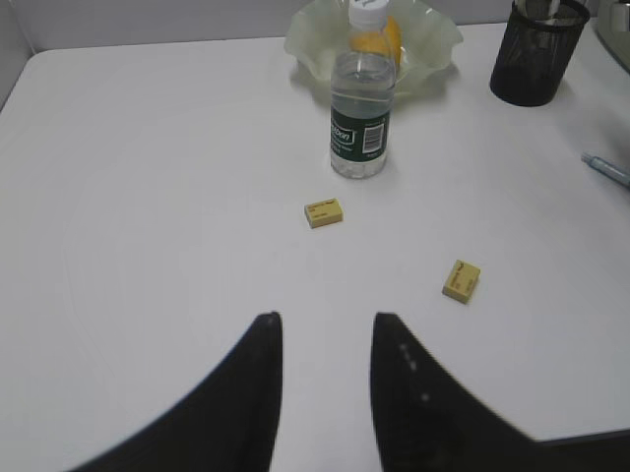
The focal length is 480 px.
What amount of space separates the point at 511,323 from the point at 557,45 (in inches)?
12.65

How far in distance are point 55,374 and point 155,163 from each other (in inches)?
9.36

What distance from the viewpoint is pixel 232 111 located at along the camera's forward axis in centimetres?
58.7

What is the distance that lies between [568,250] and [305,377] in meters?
0.264

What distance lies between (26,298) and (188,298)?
13.5cm

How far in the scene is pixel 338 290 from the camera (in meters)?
0.412

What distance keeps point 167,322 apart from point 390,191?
0.246 m

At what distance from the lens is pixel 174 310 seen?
400mm

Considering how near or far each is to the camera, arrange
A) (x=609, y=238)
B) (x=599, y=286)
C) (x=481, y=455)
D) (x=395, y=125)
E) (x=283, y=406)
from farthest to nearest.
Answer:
(x=395, y=125), (x=609, y=238), (x=599, y=286), (x=283, y=406), (x=481, y=455)

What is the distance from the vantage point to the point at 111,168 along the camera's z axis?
0.518m

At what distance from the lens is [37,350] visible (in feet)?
1.239

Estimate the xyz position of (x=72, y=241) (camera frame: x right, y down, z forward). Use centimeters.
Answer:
(-22.5, 2.2, 45.1)

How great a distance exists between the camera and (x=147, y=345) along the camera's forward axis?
0.380 meters

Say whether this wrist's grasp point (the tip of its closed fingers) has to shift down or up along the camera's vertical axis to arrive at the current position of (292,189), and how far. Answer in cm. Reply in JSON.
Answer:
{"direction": "up", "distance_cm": 6.4}

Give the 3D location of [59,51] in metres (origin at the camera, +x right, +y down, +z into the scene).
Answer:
(-0.357, -0.232, 0.682)

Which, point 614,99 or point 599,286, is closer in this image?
point 599,286

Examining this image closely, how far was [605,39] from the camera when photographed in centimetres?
68.9

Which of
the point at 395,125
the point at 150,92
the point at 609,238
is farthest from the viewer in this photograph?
the point at 150,92

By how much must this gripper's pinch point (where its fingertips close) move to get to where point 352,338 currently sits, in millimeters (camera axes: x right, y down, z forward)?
(27, 60, 262)

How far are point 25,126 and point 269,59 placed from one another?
0.311 metres

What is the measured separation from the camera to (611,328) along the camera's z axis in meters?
0.386

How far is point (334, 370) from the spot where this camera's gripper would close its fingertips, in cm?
25.7

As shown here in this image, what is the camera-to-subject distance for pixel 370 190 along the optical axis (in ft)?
1.620

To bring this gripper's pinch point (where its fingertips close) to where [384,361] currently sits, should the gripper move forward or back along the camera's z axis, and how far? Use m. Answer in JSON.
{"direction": "back", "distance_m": 0.020}

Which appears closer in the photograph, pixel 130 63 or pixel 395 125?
pixel 395 125

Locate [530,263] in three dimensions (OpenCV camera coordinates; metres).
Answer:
(0.190, 0.040, 0.431)

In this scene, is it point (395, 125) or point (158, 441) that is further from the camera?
point (395, 125)
